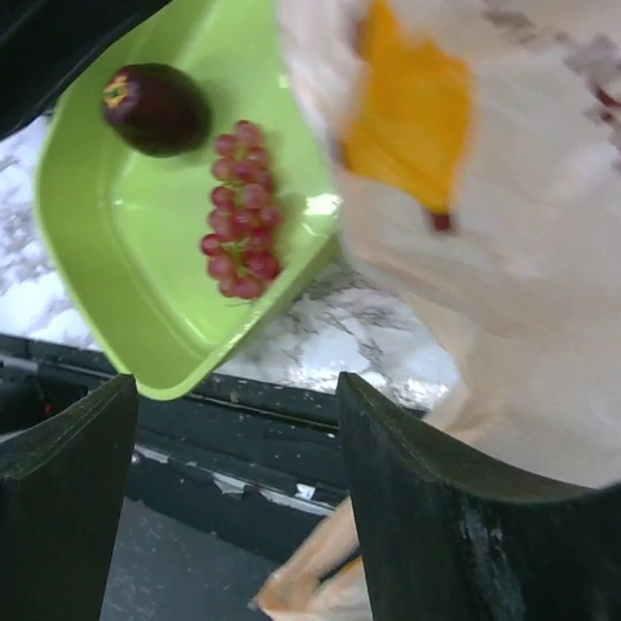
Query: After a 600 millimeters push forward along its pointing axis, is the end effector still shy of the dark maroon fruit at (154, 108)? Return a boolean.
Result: False
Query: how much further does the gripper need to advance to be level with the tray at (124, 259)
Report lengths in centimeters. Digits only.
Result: 28.4
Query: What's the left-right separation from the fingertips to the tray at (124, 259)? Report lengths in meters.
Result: left: 0.122
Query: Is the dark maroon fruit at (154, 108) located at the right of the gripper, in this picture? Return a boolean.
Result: False
